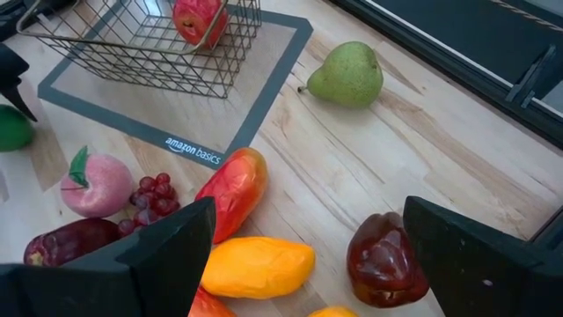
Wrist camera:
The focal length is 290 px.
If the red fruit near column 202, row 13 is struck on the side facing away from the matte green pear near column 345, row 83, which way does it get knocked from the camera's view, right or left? right
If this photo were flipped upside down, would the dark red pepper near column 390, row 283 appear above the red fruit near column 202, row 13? yes
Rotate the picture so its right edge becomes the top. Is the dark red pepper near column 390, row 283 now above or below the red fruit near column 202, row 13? above
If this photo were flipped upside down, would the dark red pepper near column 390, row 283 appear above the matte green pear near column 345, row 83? yes
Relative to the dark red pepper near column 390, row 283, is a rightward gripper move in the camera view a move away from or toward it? toward
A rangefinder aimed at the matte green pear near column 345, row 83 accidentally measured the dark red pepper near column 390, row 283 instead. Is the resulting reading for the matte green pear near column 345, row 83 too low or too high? too low
